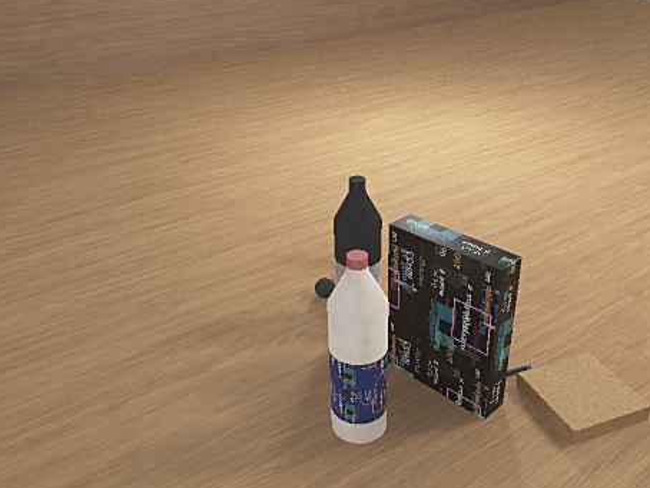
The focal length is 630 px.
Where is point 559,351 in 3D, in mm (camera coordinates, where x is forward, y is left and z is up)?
(1155, -432, -198)

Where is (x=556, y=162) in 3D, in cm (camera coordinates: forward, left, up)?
(196.9, -72.7, 25.6)

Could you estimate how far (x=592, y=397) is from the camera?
1.004 metres

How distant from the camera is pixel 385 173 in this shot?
6.341 ft

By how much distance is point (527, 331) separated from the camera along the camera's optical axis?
1212 millimetres

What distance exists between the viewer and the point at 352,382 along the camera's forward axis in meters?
0.921

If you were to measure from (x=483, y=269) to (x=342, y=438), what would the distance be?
0.344 m

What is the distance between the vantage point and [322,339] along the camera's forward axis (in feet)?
3.978

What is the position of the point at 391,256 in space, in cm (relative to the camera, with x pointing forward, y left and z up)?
(103.6, -11.0, -2.1)

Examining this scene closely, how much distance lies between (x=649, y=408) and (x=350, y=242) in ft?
1.809

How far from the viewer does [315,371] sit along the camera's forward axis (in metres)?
1.132

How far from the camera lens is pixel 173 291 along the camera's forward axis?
1385mm

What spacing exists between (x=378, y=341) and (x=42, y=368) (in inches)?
26.00

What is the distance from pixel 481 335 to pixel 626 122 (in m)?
1.701

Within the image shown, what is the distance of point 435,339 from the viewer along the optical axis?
40.44 inches

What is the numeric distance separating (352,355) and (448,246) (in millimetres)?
216

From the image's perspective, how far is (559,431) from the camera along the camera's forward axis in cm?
97.9
